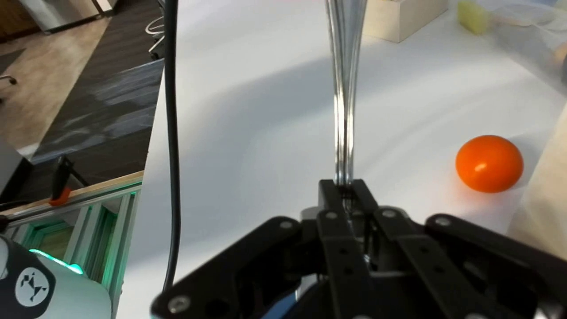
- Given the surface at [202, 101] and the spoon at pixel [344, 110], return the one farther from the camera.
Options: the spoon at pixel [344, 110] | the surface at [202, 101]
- the surface at [202, 101]
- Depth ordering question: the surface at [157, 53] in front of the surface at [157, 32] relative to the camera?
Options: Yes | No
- Yes
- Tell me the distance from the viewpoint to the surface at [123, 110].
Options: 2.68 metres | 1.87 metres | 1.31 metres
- 2.68 metres
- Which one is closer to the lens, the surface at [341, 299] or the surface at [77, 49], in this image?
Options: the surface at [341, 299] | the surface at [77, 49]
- the surface at [341, 299]
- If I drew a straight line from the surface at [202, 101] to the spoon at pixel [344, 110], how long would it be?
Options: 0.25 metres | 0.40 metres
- 0.40 metres
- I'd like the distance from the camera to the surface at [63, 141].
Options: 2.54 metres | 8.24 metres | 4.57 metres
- 2.54 metres
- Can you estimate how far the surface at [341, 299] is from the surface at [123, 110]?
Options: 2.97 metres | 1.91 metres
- 2.97 metres
